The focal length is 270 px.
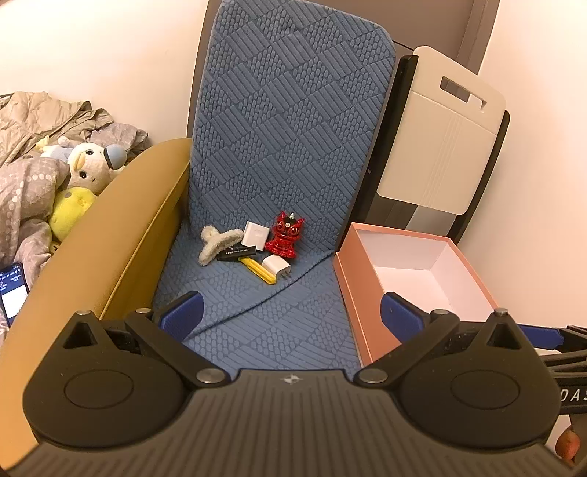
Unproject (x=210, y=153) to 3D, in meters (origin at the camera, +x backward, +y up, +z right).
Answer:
(-0.559, 0.164, -0.177)

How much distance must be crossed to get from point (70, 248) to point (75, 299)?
4.05 inches

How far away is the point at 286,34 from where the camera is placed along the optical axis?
0.433 m

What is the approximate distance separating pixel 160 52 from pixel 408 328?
1.045 metres

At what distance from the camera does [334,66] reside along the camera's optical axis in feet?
1.549

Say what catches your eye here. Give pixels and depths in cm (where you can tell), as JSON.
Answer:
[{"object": "empty pink box", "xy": [422, 272], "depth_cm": 71.9}, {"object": "white card", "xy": [256, 235], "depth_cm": 62.9}, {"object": "yellow bar", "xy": [259, 271], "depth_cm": 58.3}, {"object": "red figurine", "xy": [285, 239], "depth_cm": 61.2}, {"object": "blue chair seat", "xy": [257, 319], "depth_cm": 49.6}, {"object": "phone", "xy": [13, 290]}]

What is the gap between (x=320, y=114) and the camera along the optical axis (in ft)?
1.728

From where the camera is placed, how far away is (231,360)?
1.365 ft

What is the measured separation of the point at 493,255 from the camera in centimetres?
63.4

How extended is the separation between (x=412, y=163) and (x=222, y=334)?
53.4 cm

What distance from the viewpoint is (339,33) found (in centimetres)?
43.3

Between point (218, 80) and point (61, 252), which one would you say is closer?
point (61, 252)

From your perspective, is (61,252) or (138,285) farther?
(138,285)

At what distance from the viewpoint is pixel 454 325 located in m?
0.080

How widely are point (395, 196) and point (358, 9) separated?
63.3 cm

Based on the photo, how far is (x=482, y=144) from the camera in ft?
1.790

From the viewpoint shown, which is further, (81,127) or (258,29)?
(81,127)

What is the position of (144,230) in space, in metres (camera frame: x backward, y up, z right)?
(-0.390, -0.002, -0.234)
